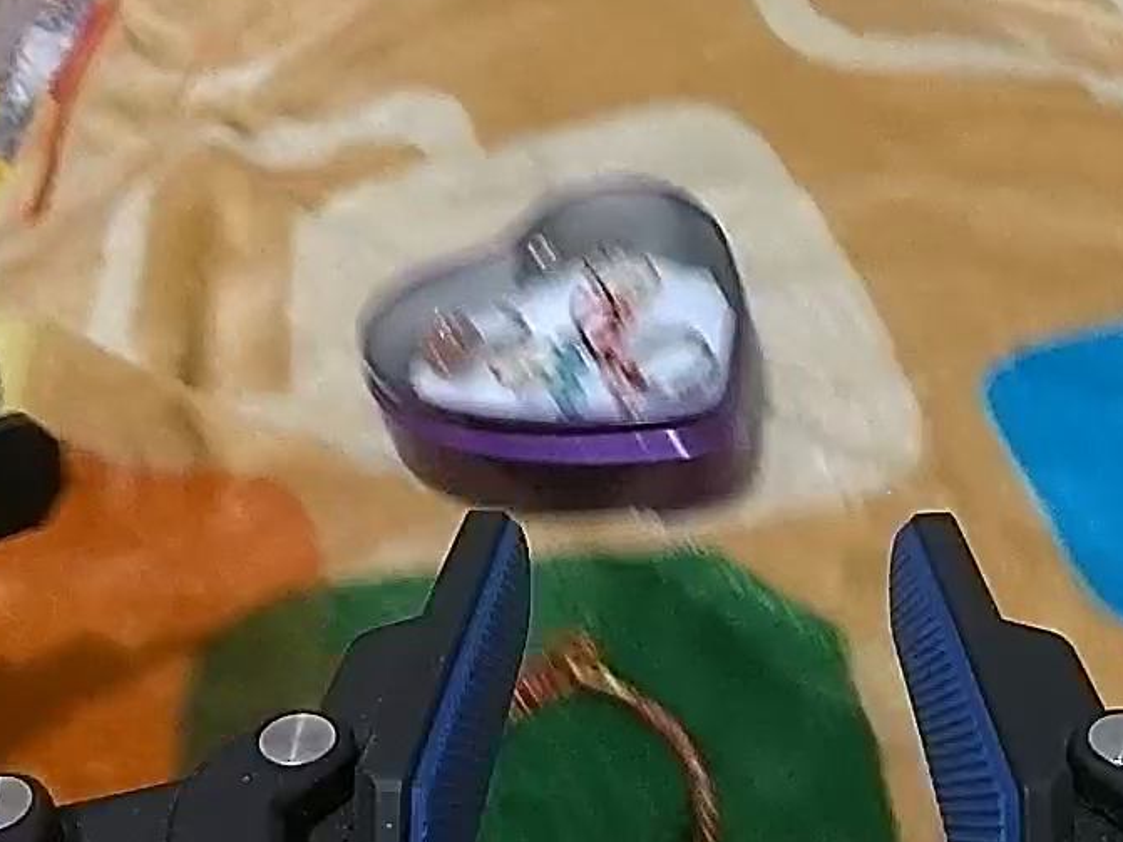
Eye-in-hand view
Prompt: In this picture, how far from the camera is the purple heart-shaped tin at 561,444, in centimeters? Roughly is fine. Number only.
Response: 23

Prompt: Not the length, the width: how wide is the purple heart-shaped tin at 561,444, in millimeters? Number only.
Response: 92

